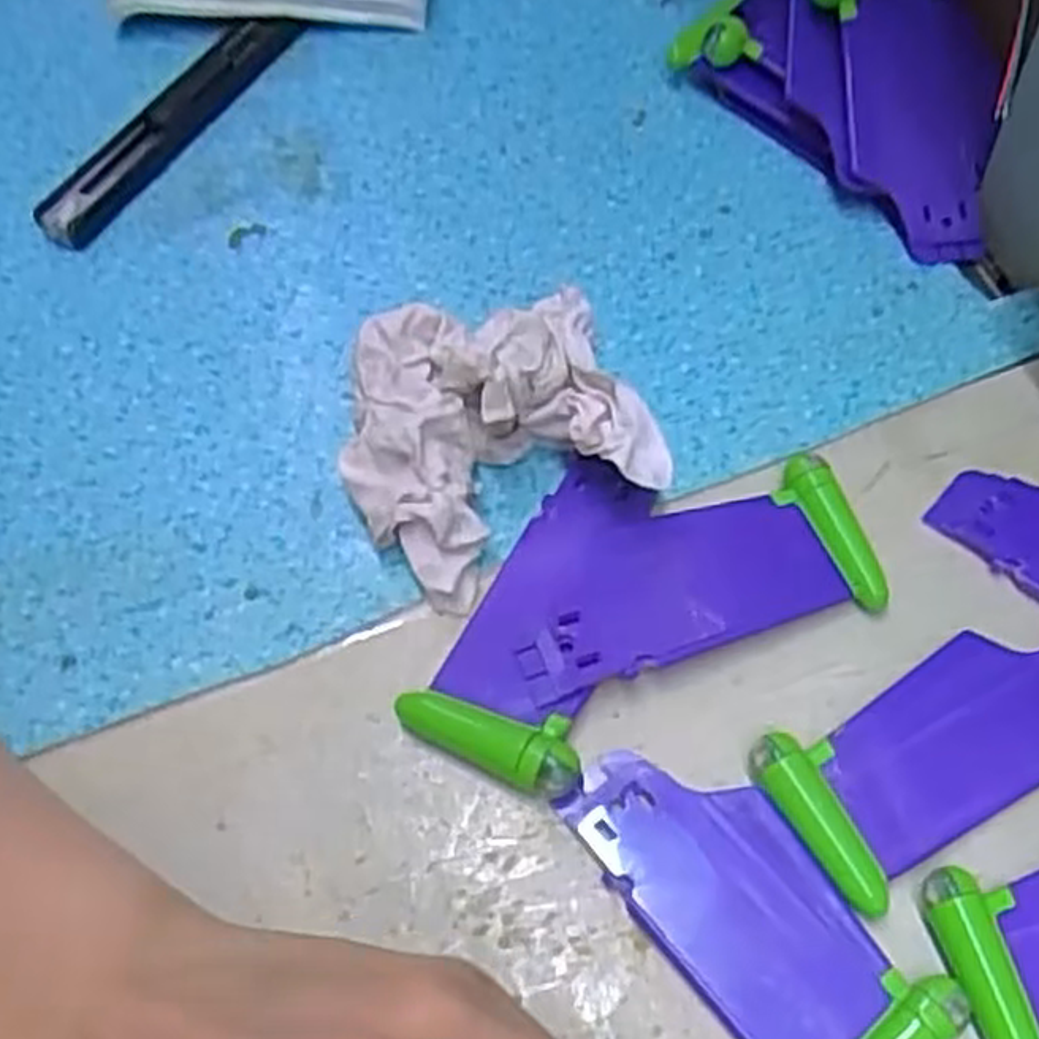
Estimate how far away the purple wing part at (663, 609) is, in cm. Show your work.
Opposite edges: (400, 724), (833, 473)
Actual span ~ 12.0 cm
Apparent span = sqrt((833 - 400)**2 + (724 - 473)**2) = 500 px
Focal length ~ 1140 px
Depth = focal length * actual span / apparent span = 1140 * 12.0 / 500 = 27.4 cm
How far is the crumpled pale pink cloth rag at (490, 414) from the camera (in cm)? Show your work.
Opposite edges: (366, 531), (624, 380)
Actual span ~ 7.3 cm
Apparent span = sqrt((624 - 366)**2 + (531 - 380)**2) = 299 px
Depth = focal length * actual span / apparent span = 1140 * 7.3 / 299 = 27.8 cm
